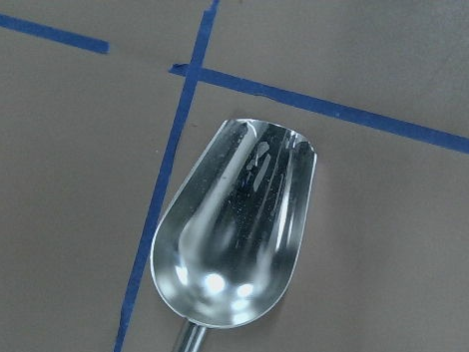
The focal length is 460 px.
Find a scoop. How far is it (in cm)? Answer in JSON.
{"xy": [227, 243], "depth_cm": 32.3}
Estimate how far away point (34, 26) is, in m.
0.36
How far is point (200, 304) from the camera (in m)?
0.32
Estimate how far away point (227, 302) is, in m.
0.32
